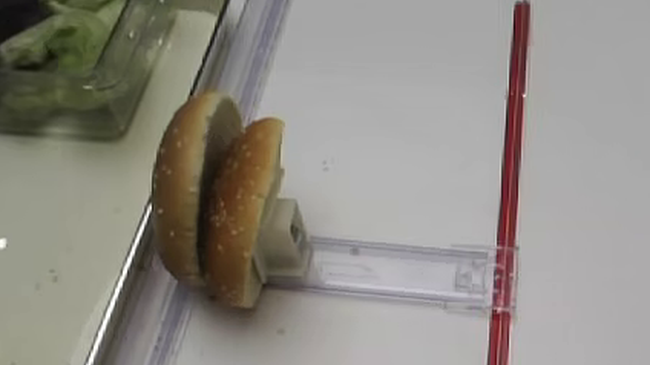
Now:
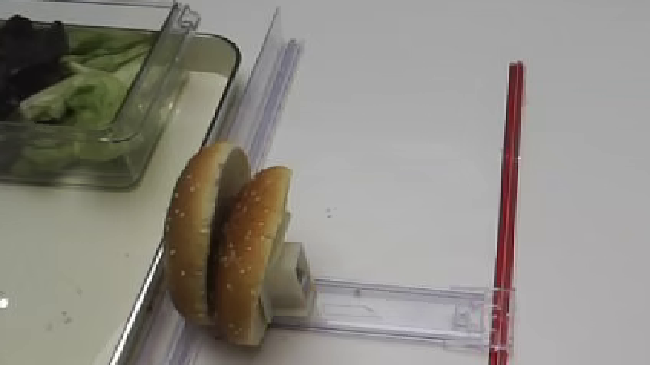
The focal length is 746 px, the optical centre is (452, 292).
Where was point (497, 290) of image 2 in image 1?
[500, 248]
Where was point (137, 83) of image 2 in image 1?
[120, 25]
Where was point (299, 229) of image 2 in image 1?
[293, 184]
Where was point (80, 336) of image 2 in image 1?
[69, 296]
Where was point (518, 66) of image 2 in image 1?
[524, 5]
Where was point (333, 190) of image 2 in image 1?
[329, 141]
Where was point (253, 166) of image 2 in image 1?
[245, 115]
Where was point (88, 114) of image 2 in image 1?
[70, 58]
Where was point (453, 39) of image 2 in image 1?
out of view
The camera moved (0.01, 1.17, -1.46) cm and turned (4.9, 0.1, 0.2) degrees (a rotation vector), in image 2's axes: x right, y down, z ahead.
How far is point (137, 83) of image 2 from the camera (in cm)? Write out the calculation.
Match in image 1: (120, 25)
Lens distortion: small
Without the rotation = (120, 25) rotated by (-4.9, -0.1, -0.2) degrees = (126, 96)
Disparity in y = 96 - 83 = 13 px
Pixels from centre = 96 - 292 = -196 px
Depth = (focal length × move down - pixels from centre × move ahead) / disparity = (746 × 1.17 - (-196) × (-1.46)) / 13 = (872.82 - 286.16) / 13 = 586.66 / 13 = 45.1 cm
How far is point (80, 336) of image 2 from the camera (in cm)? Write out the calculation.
Match in image 1: (69, 296)
Lens distortion: small
Without the rotation = (69, 296) rotated by (-4.9, -0.1, -0.2) degrees = (66, 361)
Disparity in y = 361 - 336 = 25 px
Pixels from centre = 361 - 292 = 69 px
Depth = (focal length × move down - pixels from centre × move ahead) / disparity = (746 × 1.17 - 69 × (-1.46)) / 25 = (872.82 - (-100.74)) / 25 = 973.56 / 25 = 38.9 cm
